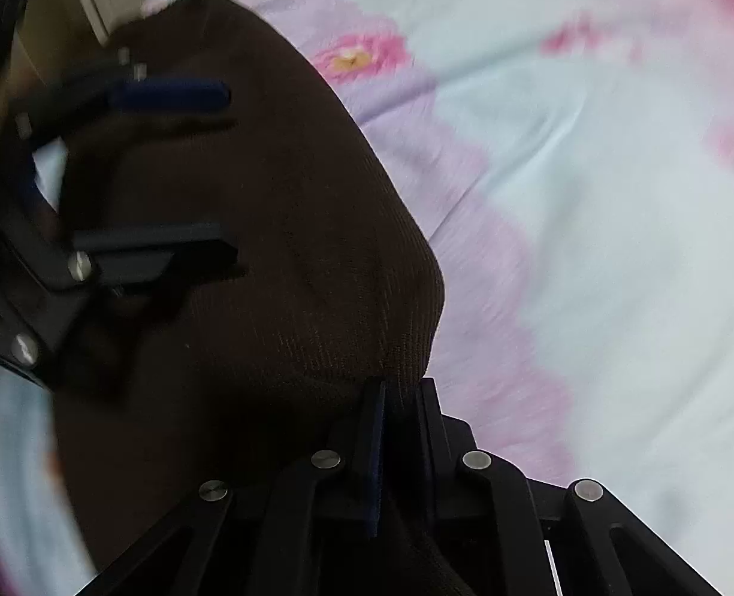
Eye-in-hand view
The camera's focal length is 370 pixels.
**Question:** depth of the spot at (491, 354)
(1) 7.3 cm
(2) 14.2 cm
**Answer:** (2) 14.2 cm

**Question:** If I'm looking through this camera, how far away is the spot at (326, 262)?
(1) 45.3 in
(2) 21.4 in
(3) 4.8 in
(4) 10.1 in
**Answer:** (3) 4.8 in

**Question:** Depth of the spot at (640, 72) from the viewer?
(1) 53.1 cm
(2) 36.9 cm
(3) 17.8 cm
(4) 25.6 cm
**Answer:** (3) 17.8 cm

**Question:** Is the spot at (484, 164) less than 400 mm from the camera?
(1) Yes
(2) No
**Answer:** (1) Yes

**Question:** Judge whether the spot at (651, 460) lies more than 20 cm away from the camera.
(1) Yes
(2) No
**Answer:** (2) No

